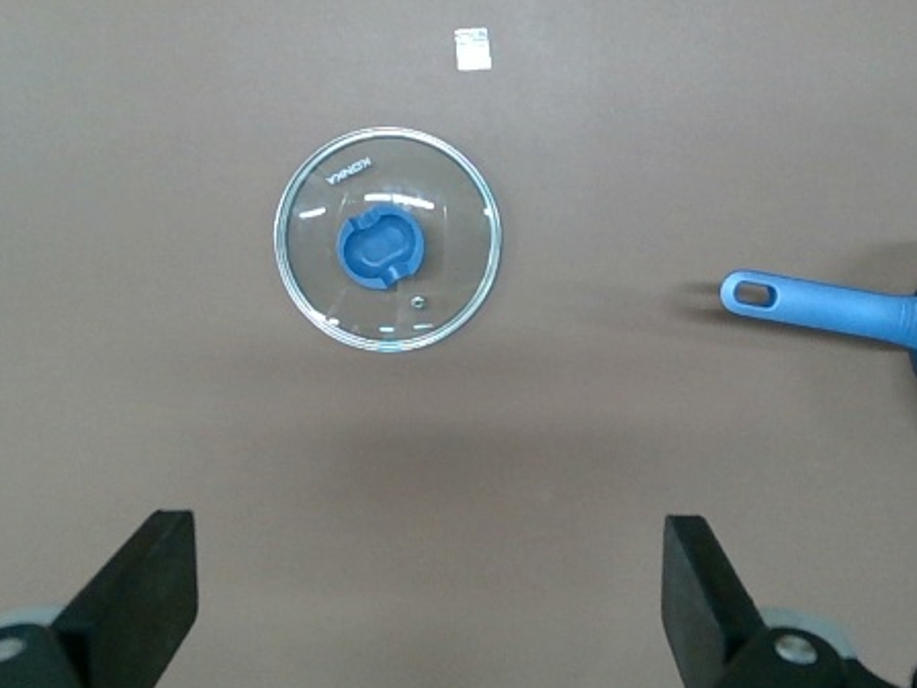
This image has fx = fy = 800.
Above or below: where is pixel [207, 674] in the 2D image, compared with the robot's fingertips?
Pixel [207, 674] appears below the robot's fingertips in the 2D image.

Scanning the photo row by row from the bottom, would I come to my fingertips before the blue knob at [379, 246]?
Yes.

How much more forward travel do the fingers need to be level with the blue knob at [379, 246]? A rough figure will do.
Looks like 40 centimetres.

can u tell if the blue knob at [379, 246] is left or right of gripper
For the blue knob at [379, 246], it's left.

